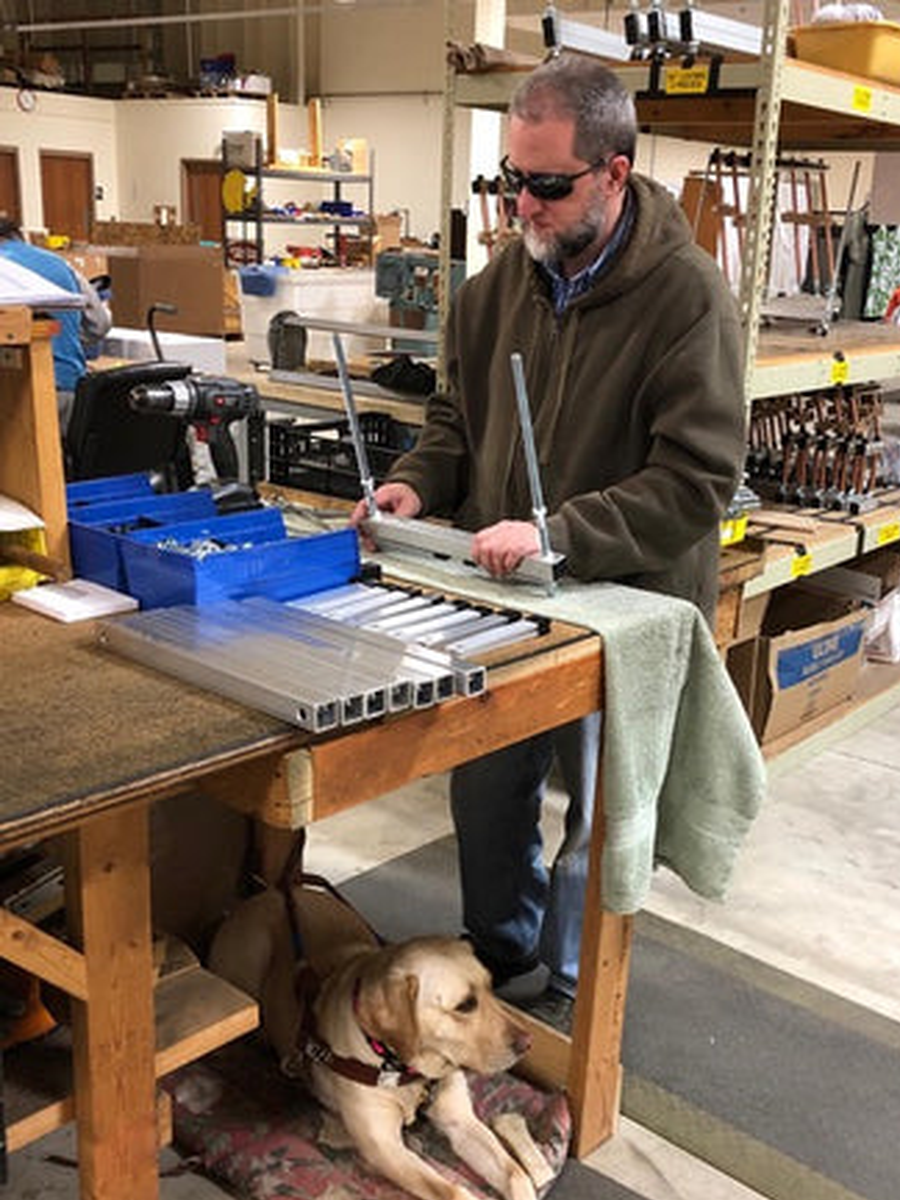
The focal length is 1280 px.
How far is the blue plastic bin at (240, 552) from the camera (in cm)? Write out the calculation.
Endpoints: (120, 566), (360, 551)
Real span ≈ 32.6 cm
Span in pixels = √((360 − 120)² + (566 − 551)²) = 240 px
Distance = focal length × real span / span in pixels = 1280 × 32.6 / 240 = 173.9 cm
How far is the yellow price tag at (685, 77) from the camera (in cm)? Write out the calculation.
Endpoints: (661, 78), (709, 78)
Real span ≈ 10.6 cm
Span in pixels = 709 − 661 = 48 px
Distance = focal length × real span / span in pixels = 1280 × 10.6 / 48 = 282.7 cm
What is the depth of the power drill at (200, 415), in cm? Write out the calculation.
Endpoints: (130, 406), (258, 406)
Real span ≈ 21.1 cm
Span in pixels = 258 − 130 = 128 px
Distance = focal length × real span / span in pixels = 1280 × 21.1 / 128 = 211.0 cm
